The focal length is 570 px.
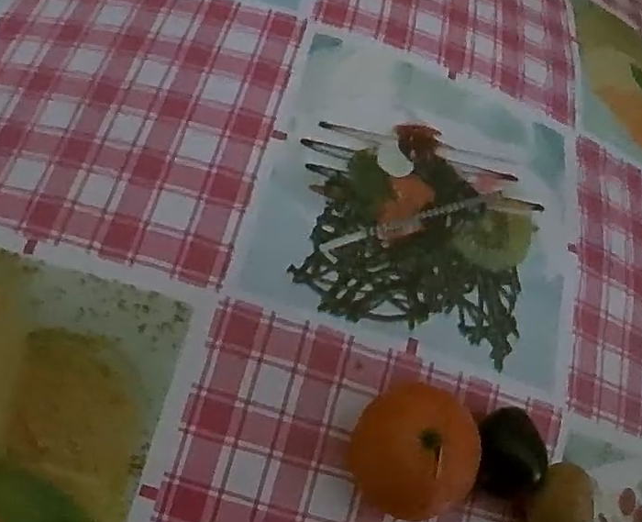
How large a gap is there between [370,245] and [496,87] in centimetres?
10.3

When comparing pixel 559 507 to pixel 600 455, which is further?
pixel 600 455

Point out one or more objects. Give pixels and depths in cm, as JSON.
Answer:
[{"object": "dark plum", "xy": [514, 450], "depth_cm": 15.1}, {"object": "kiwi", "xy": [560, 503], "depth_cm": 14.8}]

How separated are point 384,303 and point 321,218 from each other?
34 mm

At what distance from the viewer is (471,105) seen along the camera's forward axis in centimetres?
22.1

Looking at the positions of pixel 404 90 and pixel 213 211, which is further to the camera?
pixel 404 90

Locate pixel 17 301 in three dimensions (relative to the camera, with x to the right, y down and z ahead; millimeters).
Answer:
(-90, 10, 151)

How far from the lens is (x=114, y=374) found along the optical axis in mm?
151

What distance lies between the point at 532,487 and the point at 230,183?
0.13m

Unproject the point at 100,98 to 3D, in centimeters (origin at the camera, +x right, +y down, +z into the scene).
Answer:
(-7.5, -6.1, 18.5)

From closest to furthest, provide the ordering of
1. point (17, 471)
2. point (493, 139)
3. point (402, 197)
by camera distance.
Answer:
point (17, 471), point (402, 197), point (493, 139)

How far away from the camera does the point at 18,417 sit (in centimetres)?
13.9

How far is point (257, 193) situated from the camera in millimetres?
183

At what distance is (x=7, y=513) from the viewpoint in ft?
0.42

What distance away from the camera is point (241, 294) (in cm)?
16.9

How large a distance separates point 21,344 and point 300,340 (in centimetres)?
8.4

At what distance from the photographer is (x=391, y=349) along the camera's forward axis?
0.17m

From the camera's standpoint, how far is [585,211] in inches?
8.49
